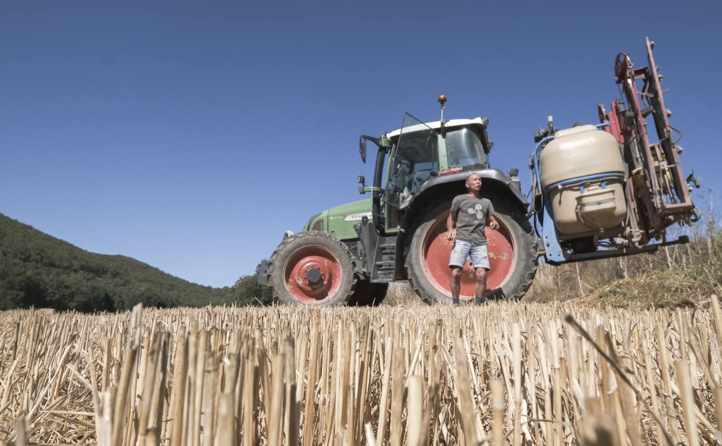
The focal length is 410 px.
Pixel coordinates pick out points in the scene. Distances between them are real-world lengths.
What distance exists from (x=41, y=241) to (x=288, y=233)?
2172cm

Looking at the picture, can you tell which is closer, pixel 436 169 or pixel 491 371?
pixel 491 371

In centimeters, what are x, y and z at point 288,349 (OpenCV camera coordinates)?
(-10, 17, 56)

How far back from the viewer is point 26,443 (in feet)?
2.55

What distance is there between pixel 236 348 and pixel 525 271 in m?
3.56

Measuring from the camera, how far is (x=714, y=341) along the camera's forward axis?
1.05m

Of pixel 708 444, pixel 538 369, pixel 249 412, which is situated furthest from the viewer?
pixel 538 369

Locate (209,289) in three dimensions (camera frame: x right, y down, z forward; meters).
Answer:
(-9.88, 4.32, 26.97)

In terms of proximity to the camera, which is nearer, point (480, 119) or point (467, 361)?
point (467, 361)

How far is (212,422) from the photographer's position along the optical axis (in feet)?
1.75

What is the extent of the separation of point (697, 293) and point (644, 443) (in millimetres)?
3760

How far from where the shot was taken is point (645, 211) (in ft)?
12.0

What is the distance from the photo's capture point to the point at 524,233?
152 inches

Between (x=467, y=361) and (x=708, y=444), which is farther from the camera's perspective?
(x=467, y=361)

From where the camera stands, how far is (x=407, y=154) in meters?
4.85

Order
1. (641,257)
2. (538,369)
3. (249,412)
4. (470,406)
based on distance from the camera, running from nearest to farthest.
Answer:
(470,406), (249,412), (538,369), (641,257)

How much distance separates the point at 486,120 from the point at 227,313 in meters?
3.64

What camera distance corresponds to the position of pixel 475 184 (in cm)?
374

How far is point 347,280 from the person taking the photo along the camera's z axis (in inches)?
185

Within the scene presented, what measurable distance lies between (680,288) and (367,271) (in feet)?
10.2

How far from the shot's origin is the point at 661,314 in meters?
1.68

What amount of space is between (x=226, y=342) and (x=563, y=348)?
2.84 feet

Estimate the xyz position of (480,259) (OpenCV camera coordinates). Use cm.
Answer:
(109, 33, 373)
